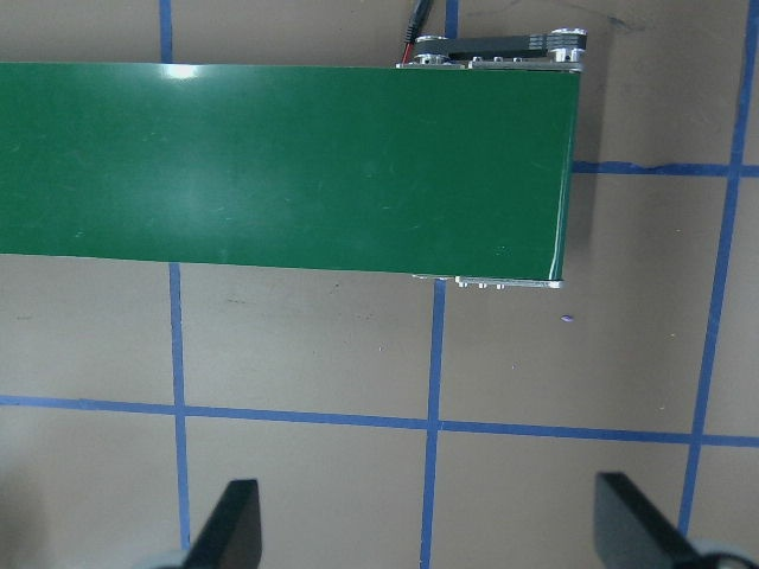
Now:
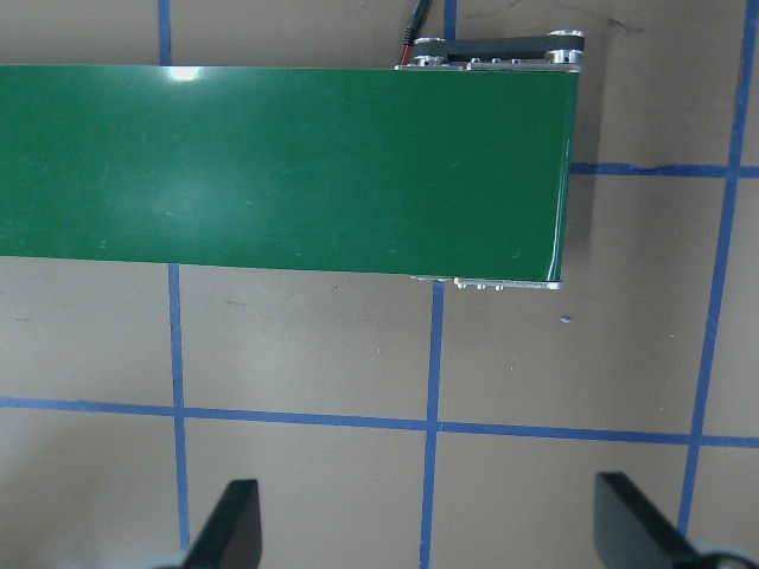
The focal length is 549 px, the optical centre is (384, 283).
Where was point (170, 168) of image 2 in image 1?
[171, 167]
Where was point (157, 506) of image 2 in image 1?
[157, 505]
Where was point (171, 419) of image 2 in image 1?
[171, 417]
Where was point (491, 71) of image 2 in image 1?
[493, 70]
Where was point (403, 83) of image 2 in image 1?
[405, 82]
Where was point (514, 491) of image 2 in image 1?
[514, 490]
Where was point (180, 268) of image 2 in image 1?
[181, 267]
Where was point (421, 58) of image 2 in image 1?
[423, 57]
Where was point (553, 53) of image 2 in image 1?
[554, 52]
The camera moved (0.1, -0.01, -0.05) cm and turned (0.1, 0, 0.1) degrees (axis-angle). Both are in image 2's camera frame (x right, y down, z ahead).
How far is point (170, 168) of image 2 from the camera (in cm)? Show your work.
In image 1: (171, 167)
Lens distortion: small
Corrected for the turn = (171, 167) rotated by (-0.1, 0, -0.1) degrees = (171, 168)
Parallax in x = 171 - 170 = 1 px, too small to triangulate
Depth ≈ 41.9 cm
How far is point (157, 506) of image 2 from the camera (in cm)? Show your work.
In image 1: (157, 505)
Lens distortion: small
Corrected for the turn = (157, 505) rotated by (-0.1, 0, -0.1) degrees = (157, 507)
Parallax in y = 507 - 506 = 1 px, too small to triangulate
Depth ≈ 56.1 cm
